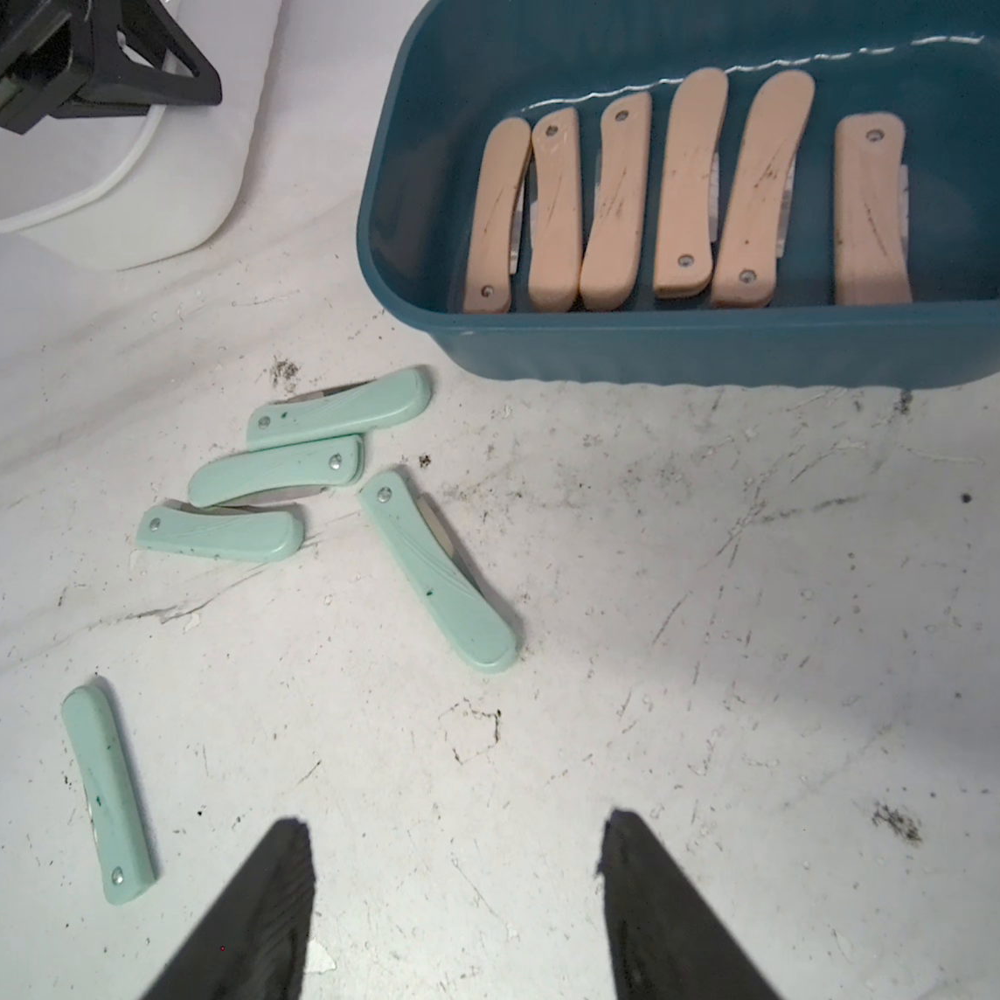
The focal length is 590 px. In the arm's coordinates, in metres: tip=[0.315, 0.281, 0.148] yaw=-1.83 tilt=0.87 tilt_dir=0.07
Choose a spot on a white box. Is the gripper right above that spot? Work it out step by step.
White box: pixel (127, 209)
Spot straight below the gripper: (582, 790)
Offset right in the picture ≈ -0.208 m
Offset up in the picture ≈ 0.260 m
Picture right, in the arm's axes = (cos(yaw), sin(yaw)) = (cos(-1.83), sin(-1.83)) = (-0.256, -0.967)
Picture up, in the arm's axes = (-sin(yaw), cos(yaw)) = (0.967, -0.256)
Move = offset right × picture right + offset up × picture up = -0.208 × (-0.256, -0.967) + 0.260 × (0.967, -0.256) = (0.305, 0.135) m
Target = tip + move = (0.315, 0.281) + (0.305, 0.135) = (0.620, 0.416) m
Distance to move = √(0.305² + 0.135²) = 0.334 m
Lined up (within 0.02 m)? 0.334 ≥ 0.02, so no
